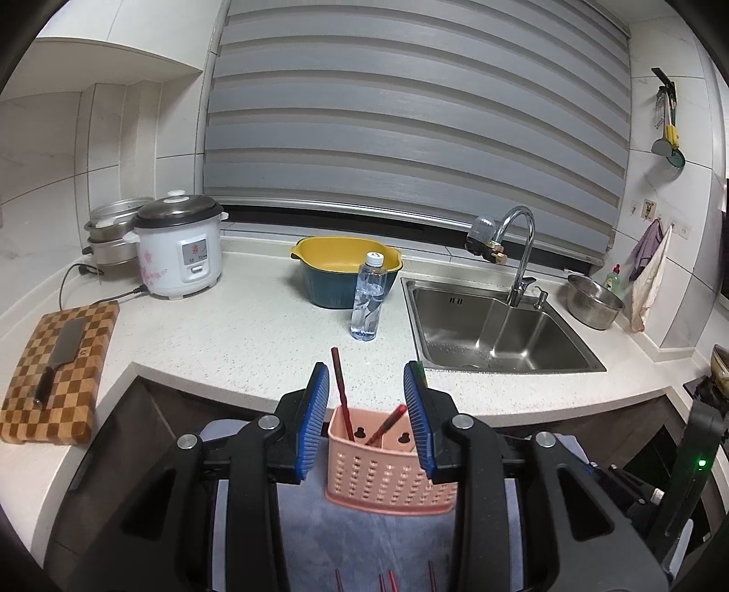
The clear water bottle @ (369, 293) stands 7.0 inches high.
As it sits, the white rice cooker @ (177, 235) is 9.4 inches tall.
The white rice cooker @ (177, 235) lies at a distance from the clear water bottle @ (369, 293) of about 17.8 inches.
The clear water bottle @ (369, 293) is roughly 2.1 inches across.
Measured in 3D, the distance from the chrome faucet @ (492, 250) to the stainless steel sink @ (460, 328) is 14.8 inches.
